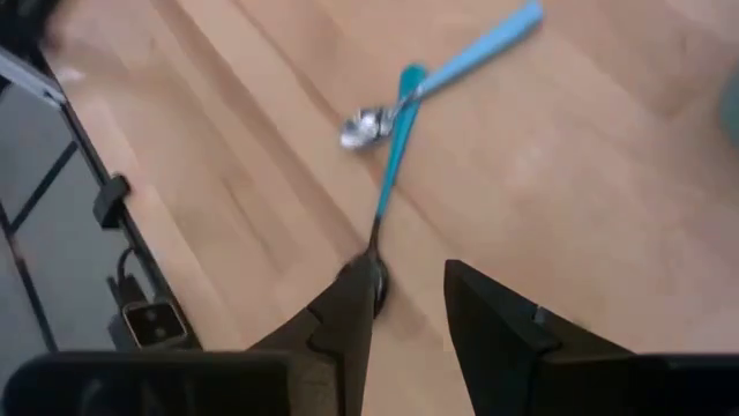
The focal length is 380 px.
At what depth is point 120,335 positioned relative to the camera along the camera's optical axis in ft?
1.002

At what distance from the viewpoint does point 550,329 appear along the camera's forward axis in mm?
65

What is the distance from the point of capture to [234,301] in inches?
12.91

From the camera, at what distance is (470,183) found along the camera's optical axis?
0.254 meters

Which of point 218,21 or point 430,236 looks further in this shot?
point 218,21

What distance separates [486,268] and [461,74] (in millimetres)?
134

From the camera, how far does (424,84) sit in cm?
26.6

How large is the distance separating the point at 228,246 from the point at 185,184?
0.266ft

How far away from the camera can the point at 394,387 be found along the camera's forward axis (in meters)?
0.266

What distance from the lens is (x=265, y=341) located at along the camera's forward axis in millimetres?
63

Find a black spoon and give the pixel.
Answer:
(374, 281)

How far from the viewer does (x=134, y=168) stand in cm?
39.1

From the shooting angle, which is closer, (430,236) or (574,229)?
(574,229)

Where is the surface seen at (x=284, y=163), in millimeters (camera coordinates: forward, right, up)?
(315, -72, 39)

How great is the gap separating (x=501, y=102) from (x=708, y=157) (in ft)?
0.381

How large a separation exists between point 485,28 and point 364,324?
24.2 centimetres

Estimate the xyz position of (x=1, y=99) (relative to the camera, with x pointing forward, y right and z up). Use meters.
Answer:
(0.505, -0.501, 0.150)

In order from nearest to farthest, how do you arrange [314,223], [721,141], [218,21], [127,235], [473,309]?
[473,309] < [721,141] < [314,223] < [218,21] < [127,235]
